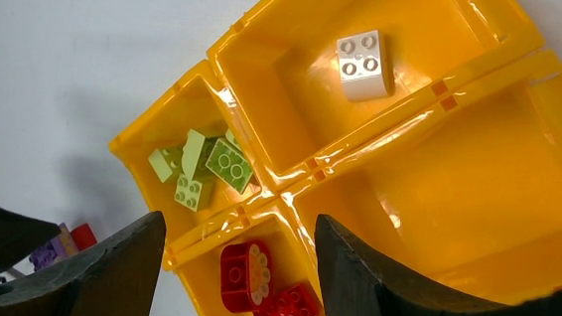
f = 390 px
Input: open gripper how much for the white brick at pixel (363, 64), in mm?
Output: Around 32 millimetres
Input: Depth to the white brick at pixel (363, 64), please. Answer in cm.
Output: Around 28.5 centimetres
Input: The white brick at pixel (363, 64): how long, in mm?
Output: Around 49 millimetres
